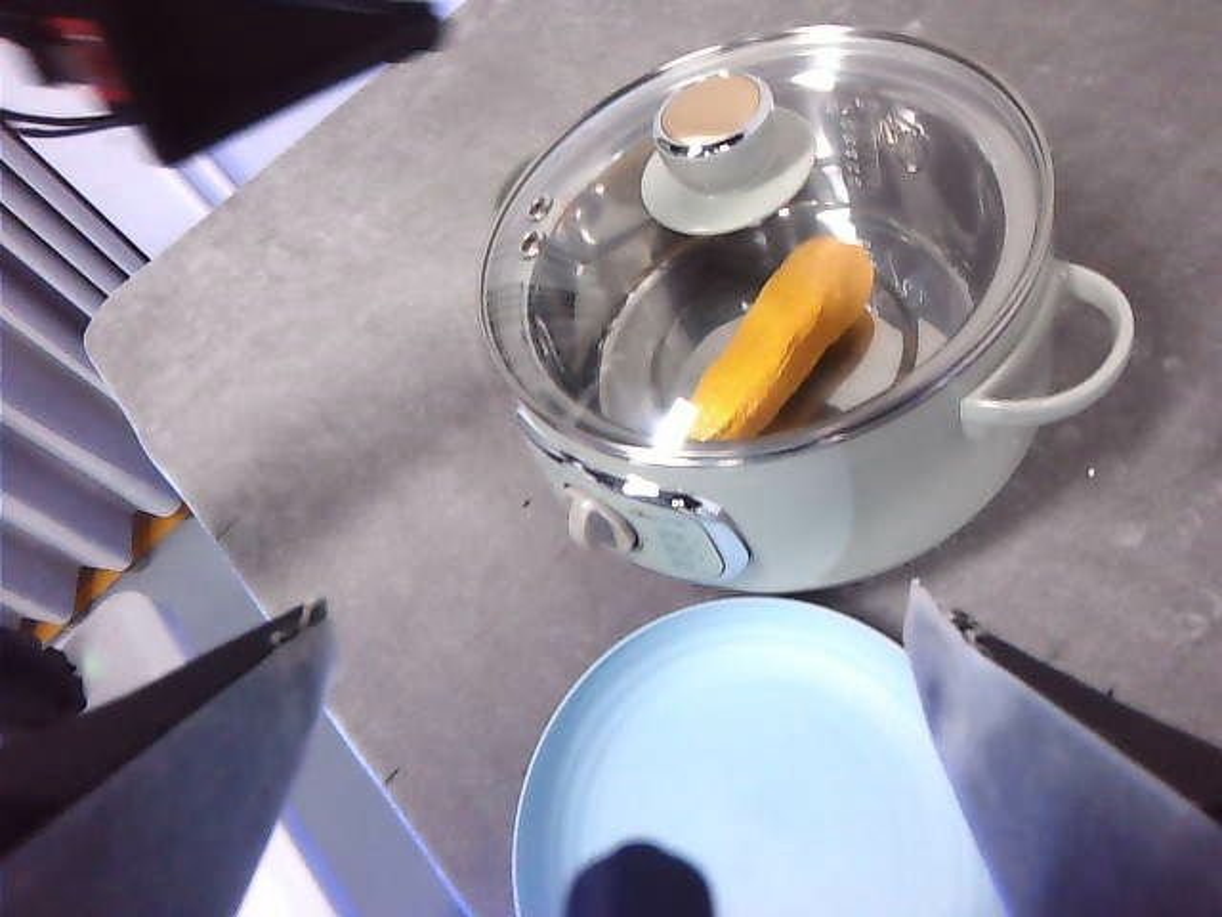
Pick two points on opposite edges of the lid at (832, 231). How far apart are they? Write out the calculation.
Real size ≈ 23.8 cm
Endpoints: (484, 303), (1050, 187)
Apparent size = √((1050 − 484)² + (303 − 187)²) = 578 px
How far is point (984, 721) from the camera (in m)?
0.091
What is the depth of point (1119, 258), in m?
0.448
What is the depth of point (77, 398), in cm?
151.0
